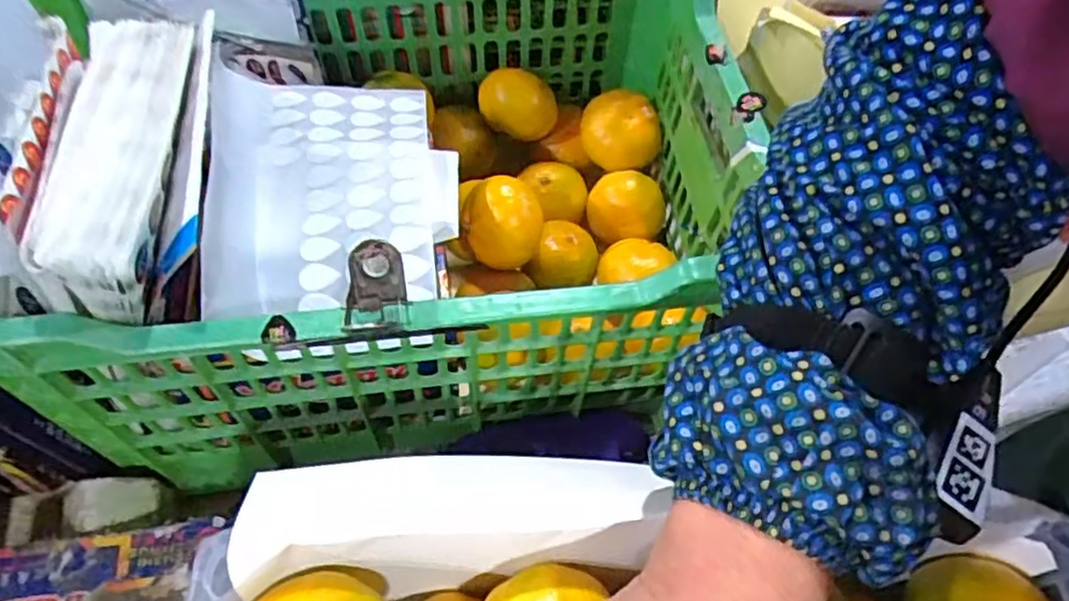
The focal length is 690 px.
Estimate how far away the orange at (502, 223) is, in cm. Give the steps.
Edges: (502, 175), (502, 270)
Actual size ≈ 7.1 cm
Size in pixels = 270 - 175 = 95 px
Distance = focal length × actual size / size in pixels = 690 × 7.1 / 95 = 51.6 cm
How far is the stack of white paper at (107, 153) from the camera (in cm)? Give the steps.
Edges: (128, 19), (77, 312)
Actual size ≈ 16.3 cm
Size in pixels = √((128 - 77)² + (312 - 19)²) = 297 px
Distance = focal length × actual size / size in pixels = 690 × 16.3 / 297 = 37.9 cm
